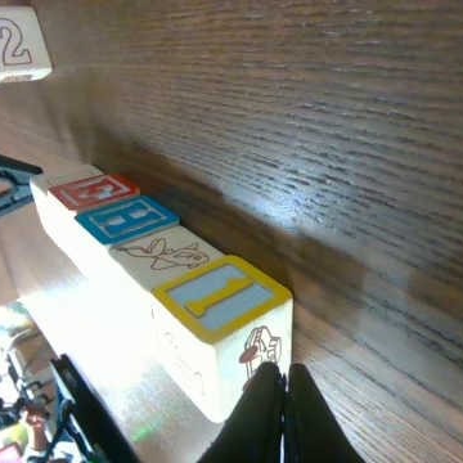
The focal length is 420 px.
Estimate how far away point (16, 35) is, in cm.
19.7
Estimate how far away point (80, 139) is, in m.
0.215
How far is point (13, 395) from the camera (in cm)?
202.7
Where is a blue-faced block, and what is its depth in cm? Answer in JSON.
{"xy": [134, 217], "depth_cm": 15.4}
